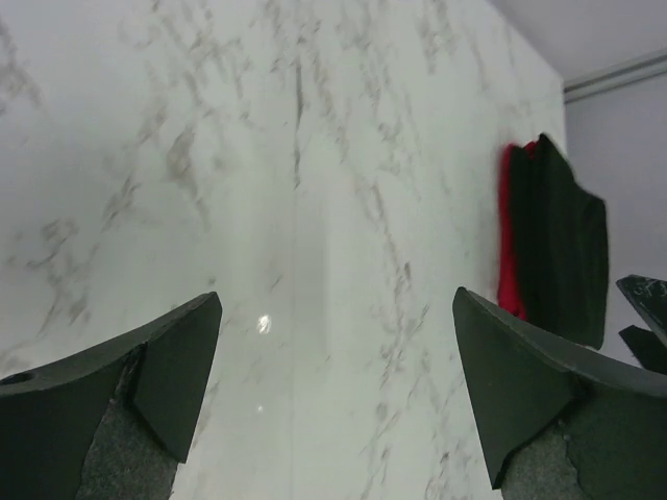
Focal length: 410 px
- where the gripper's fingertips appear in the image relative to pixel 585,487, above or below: above
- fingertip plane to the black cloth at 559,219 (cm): 21
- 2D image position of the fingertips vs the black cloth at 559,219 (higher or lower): lower
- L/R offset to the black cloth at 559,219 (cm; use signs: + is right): 23
